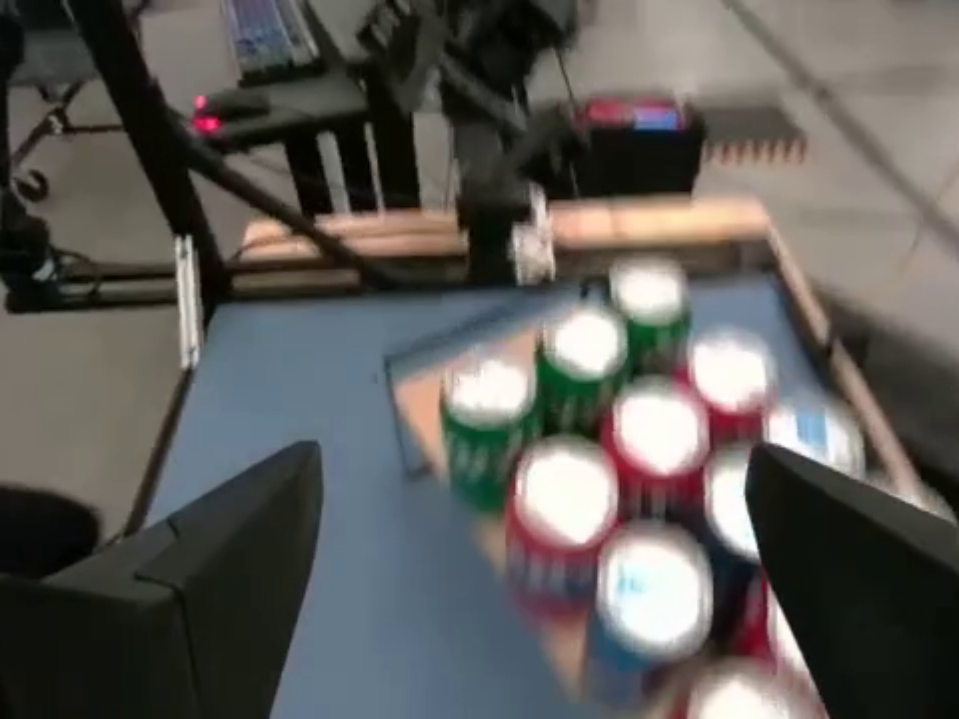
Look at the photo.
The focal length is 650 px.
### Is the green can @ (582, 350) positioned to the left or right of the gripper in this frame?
right

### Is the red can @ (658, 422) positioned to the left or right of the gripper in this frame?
right

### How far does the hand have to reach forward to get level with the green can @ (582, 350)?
Looks like 26.8 centimeters.

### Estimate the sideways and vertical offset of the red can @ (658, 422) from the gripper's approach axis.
Move 8.4 centimeters right and 9.6 centimeters down.

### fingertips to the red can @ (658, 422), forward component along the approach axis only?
21.6 centimeters from the fingertips.

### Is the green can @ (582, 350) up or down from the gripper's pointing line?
You'd move down.

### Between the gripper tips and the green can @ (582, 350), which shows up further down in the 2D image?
The gripper tips are further down in the 2D image.

